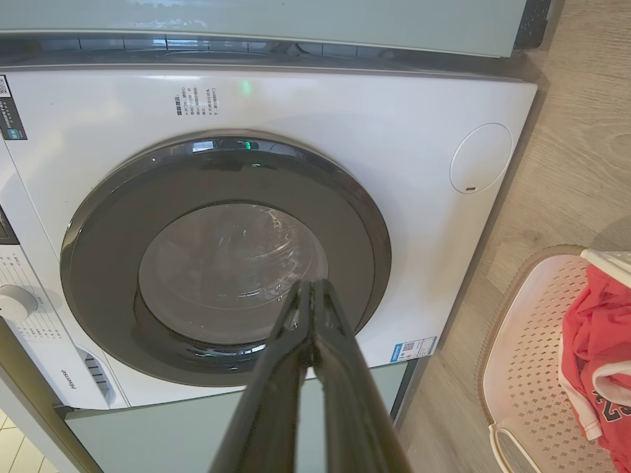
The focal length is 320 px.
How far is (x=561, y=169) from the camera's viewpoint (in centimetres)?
47.6

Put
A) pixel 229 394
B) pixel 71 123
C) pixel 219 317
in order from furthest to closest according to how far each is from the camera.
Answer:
1. pixel 229 394
2. pixel 219 317
3. pixel 71 123

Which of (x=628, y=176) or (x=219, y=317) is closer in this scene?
(x=628, y=176)

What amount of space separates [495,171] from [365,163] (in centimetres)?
23.2

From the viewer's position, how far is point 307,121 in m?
0.422

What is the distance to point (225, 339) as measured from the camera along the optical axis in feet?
1.969

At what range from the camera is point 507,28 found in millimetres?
432

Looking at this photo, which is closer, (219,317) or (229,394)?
(219,317)

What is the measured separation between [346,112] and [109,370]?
1.957 feet

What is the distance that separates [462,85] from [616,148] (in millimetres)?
208

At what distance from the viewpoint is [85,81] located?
0.347 metres

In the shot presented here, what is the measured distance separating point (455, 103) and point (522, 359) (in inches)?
14.72

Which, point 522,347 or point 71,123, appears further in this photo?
point 522,347

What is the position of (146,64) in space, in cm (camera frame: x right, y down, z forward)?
(-19.3, -19.7, 35.9)

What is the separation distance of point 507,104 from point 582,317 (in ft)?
1.014

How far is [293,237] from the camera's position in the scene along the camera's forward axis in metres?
0.526

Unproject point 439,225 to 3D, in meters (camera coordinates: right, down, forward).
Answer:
(0.214, -0.019, 0.566)

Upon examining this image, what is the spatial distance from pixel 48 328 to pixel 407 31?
0.682m

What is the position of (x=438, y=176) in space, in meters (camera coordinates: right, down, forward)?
(0.192, -0.095, 0.511)

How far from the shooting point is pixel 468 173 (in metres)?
0.524

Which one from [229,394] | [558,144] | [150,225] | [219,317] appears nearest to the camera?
[150,225]

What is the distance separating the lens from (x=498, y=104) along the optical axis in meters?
0.473

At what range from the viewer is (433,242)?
1.914 ft
